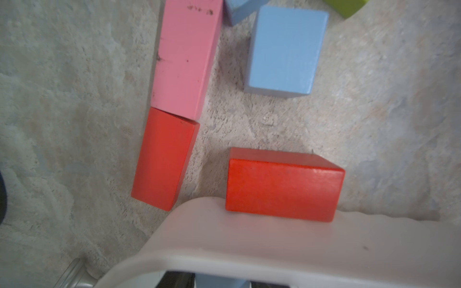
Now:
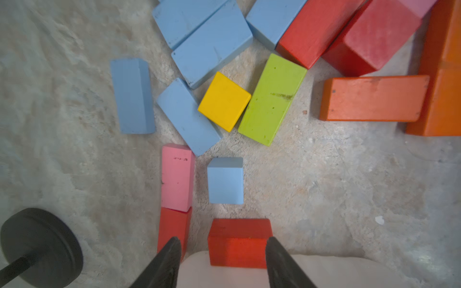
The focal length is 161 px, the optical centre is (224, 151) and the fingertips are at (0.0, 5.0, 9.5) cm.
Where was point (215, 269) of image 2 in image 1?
[231, 218]
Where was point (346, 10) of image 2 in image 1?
out of view
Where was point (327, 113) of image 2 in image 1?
out of view
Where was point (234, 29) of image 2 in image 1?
out of view
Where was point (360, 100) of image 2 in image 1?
out of view
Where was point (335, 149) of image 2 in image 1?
[452, 43]
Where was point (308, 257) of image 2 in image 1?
[370, 216]
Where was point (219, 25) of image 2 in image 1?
out of view
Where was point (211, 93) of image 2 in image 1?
out of view
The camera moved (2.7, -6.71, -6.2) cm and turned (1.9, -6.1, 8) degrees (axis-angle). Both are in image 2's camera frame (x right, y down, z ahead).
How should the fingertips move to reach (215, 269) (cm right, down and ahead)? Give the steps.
In image 1: (231, 218)
Lens distortion: small, but non-square pixels can throw off triangulation
Estimated depth ≈ 14.7 cm
Right of the camera ≈ -0.8 cm
Down from the camera ≈ 10.1 cm
From the fingertips = (right, down, depth) - fingertips = (-0.8, 10.1, 14.7) - (0.0, 5.0, 9.5) = (-0.8, 5.1, 5.2) cm
Would closing now pinch that exact spot? no
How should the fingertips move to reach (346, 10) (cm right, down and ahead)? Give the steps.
In image 1: out of view, so can't triangulate
Estimated depth ≈ 10.7 cm
Right of the camera ≈ 8.2 cm
Down from the camera ≈ -8.8 cm
From the fingertips = (right, down, depth) - fingertips = (8.2, -8.8, 10.7) - (0.0, 5.0, 9.5) = (8.2, -13.8, 1.2) cm
Would closing now pinch that exact spot? no
